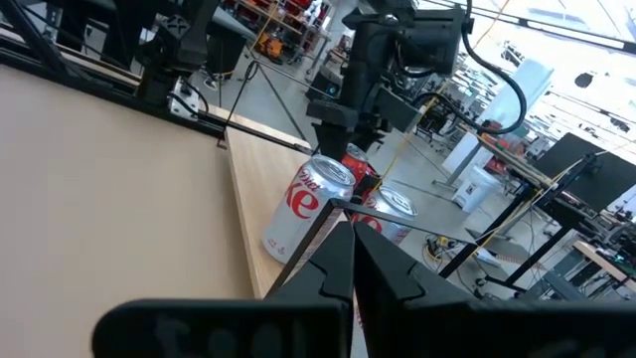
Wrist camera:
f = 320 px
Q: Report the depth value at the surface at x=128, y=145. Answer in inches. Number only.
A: 19.3
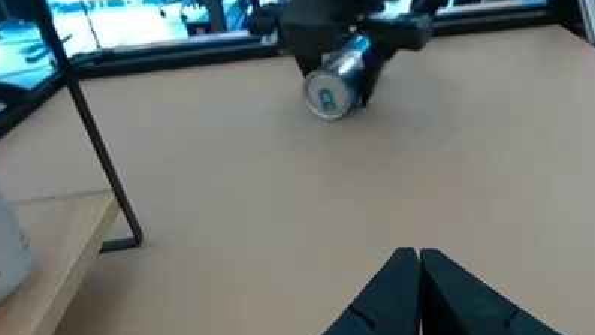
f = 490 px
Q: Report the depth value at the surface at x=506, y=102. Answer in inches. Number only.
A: 20.1
